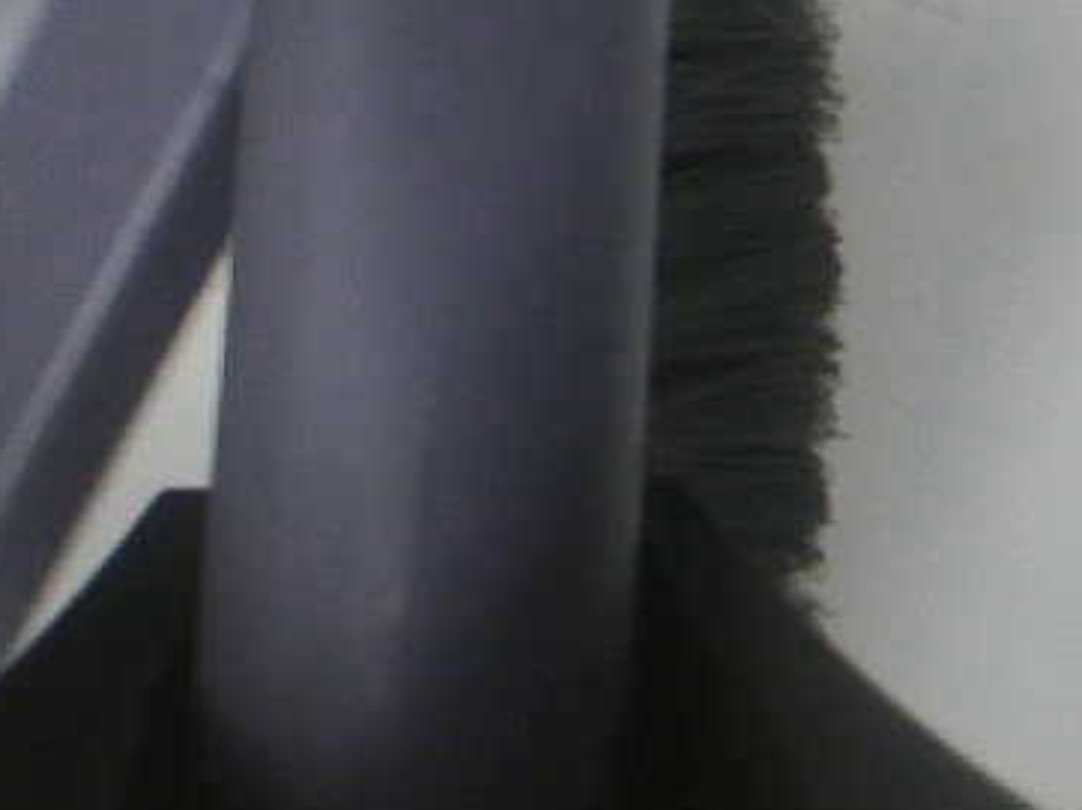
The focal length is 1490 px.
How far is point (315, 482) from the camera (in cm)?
9.2
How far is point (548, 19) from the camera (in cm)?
9.6
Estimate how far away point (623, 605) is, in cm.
9.7
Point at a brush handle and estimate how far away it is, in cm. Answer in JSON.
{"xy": [422, 539], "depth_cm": 9.1}
